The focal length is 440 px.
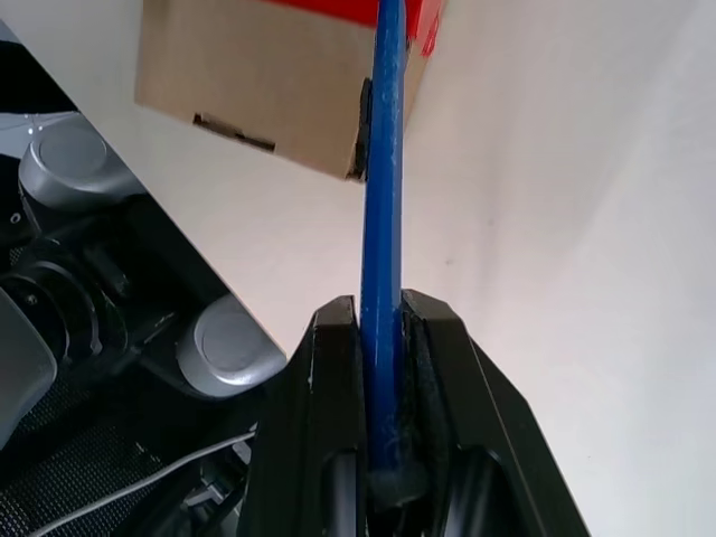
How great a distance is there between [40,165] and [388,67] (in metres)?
0.37

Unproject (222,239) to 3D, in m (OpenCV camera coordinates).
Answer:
(-0.069, -0.014, 0.243)

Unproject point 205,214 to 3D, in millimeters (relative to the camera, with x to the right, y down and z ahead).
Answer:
(-79, -28, 243)

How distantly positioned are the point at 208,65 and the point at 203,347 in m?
0.25

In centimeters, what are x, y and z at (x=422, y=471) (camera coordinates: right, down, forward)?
(1.1, 3.0, 6.5)

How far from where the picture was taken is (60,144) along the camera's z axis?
374mm

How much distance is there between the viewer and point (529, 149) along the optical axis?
0.20 meters

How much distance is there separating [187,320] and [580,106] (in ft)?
1.04

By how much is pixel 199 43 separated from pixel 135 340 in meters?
0.26

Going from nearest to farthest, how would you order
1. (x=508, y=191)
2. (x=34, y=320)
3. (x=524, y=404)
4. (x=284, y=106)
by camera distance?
(x=524, y=404) → (x=284, y=106) → (x=508, y=191) → (x=34, y=320)

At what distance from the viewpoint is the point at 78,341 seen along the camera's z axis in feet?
1.05

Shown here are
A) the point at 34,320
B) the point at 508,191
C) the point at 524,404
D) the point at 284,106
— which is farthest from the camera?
the point at 34,320

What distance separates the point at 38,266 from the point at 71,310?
4.0 centimetres

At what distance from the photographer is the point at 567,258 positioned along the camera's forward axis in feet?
0.69

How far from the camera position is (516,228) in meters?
0.21

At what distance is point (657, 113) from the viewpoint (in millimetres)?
181

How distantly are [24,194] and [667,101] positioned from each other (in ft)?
1.46

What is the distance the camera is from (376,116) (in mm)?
89

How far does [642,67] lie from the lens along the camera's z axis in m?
0.18

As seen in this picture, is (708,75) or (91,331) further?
(91,331)

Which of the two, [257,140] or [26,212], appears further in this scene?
[26,212]

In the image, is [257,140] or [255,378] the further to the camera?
[255,378]

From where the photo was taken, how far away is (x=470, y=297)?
8.97 inches
